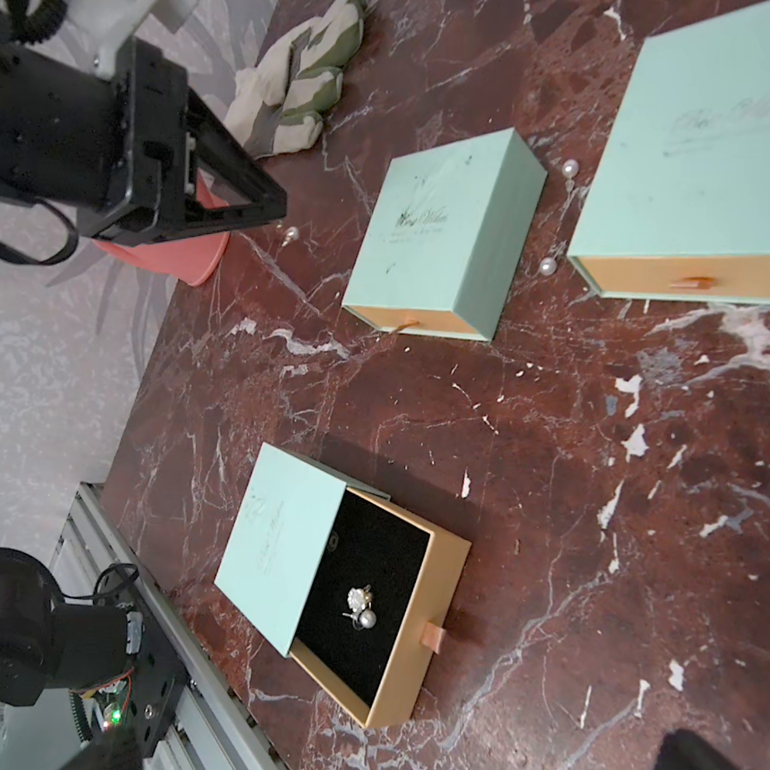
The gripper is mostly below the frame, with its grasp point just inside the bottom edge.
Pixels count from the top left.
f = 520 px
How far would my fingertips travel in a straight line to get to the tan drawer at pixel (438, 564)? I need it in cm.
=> 14.6
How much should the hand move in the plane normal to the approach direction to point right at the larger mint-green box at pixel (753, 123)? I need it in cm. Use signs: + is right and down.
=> 12.1, -10.2
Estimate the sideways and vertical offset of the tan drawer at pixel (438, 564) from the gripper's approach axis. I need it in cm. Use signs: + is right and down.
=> 2.0, 6.2
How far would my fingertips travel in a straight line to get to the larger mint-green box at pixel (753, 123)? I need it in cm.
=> 21.3
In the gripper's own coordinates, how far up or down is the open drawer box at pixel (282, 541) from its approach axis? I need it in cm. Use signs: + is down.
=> 8.9
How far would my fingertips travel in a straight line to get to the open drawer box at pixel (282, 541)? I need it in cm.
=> 21.5
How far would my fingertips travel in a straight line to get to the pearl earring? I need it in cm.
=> 17.0
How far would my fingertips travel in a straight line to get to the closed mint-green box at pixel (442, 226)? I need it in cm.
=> 24.1
